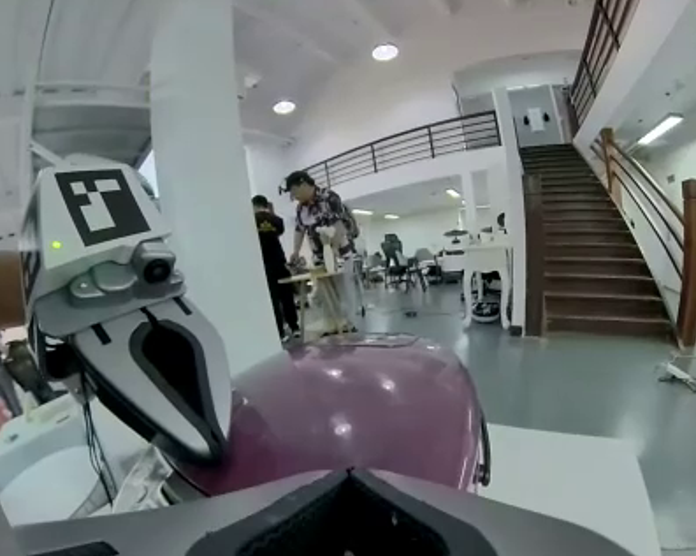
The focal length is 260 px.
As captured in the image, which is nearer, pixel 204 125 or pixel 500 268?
pixel 204 125

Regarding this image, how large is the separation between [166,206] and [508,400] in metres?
1.809

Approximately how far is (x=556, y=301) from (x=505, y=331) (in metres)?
0.572

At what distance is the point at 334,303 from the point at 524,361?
1.561 m

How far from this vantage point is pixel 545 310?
2035 millimetres

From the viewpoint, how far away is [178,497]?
4.04 inches

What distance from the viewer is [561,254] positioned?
2.469 meters

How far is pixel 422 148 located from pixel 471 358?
19.120 feet

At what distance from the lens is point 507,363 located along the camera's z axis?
162.5 cm

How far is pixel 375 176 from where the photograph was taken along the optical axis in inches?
267.21

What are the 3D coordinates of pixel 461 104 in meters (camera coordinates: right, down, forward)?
(2.657, -4.303, 5.883)

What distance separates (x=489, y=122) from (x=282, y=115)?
17.009 ft

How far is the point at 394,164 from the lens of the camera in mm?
6619

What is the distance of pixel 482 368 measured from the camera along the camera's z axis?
1.629m

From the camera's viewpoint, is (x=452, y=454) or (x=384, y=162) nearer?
(x=452, y=454)

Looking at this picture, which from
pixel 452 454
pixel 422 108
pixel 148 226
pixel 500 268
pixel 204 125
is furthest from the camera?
pixel 422 108

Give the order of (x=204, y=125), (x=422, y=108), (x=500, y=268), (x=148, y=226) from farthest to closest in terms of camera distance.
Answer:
(x=422, y=108)
(x=500, y=268)
(x=204, y=125)
(x=148, y=226)

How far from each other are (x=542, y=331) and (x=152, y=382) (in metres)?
2.490

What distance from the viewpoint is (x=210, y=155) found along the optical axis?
2.691ft

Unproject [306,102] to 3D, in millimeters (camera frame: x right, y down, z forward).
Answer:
(-1139, -4995, 7161)

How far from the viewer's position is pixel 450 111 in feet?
19.235

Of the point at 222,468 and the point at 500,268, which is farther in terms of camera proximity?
the point at 500,268

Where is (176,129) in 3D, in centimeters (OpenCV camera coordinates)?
(-53.5, -50.0, 75.0)
